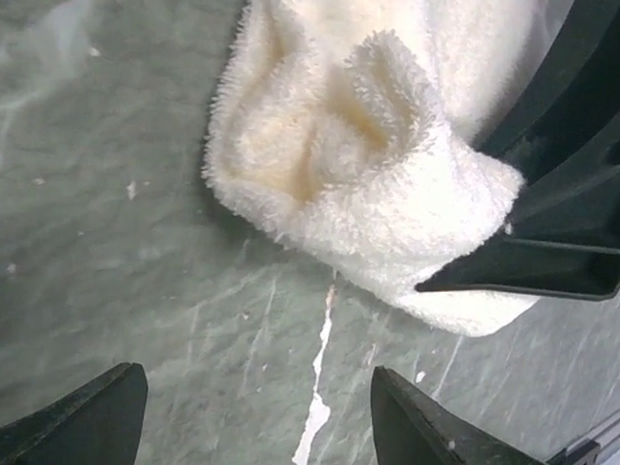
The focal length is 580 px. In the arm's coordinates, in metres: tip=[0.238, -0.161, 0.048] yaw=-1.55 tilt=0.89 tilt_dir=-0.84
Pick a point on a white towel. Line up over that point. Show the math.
White towel: at (374, 75)
Going straight down, the gripper lands at: (160, 326)
Gap right in the picture: about 0.042 m
Gap up in the picture: about 0.073 m
Picture right, in the arm's axes = (cos(yaw), sin(yaw)) = (cos(-1.55), sin(-1.55)) = (0.021, -1.000)
Picture up, in the arm's axes = (-sin(yaw), cos(yaw)) = (1.000, 0.021)
Move = gap right * picture right + gap up * picture up = 0.042 * (0.021, -1.000) + 0.073 * (1.000, 0.021) = (0.074, -0.040) m
Target = tip + move = (0.238, -0.161) + (0.074, -0.040) = (0.312, -0.201) m
Length of the move = sqrt(0.074^2 + (-0.040)^2) = 0.084 m
Lined up before moving (within 0.02 m)? 0.084 >= 0.02, so no
